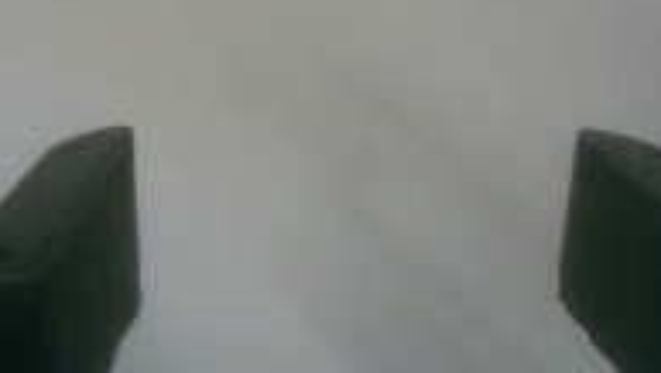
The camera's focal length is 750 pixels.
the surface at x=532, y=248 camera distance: 0.16m.
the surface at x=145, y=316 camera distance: 0.17m.
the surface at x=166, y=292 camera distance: 0.17m.
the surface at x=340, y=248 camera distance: 0.17m.
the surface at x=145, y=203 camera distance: 0.18m.
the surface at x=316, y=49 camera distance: 0.18m.
